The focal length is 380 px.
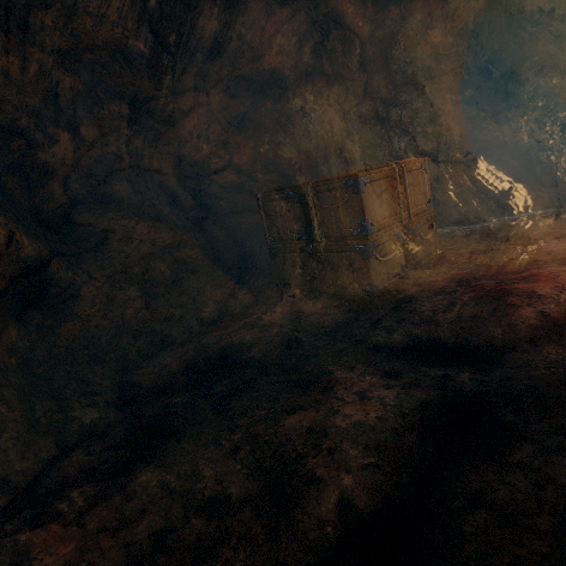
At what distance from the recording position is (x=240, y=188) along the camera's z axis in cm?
881

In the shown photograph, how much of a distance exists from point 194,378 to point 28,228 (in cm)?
279

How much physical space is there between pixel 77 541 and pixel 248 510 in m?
1.02

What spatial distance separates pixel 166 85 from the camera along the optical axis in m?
6.40

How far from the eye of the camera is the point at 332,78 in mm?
8964

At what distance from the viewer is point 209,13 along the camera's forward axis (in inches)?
257

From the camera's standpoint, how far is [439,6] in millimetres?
8164

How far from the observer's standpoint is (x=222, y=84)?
317 inches

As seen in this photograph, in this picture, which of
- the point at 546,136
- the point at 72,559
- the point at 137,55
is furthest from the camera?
the point at 546,136

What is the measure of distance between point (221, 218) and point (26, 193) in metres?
3.96

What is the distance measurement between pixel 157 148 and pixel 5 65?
10.1 ft

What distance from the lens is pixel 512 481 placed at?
214 centimetres

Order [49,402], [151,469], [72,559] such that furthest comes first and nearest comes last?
[49,402] → [151,469] → [72,559]

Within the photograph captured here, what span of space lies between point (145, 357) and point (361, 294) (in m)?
3.08

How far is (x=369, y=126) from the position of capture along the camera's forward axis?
1004 centimetres

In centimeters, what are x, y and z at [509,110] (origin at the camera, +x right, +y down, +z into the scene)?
(1030, -790, 1782)

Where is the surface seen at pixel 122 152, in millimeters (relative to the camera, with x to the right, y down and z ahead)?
(-2886, -2341, 6678)

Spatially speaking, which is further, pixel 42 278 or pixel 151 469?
pixel 42 278

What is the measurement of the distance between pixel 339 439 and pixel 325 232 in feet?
12.2

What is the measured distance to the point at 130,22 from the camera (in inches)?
212

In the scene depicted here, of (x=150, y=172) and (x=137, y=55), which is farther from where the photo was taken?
(x=150, y=172)

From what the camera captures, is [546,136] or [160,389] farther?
[546,136]

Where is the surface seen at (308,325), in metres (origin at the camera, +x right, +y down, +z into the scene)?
(0.32, 0.54, 4.97)
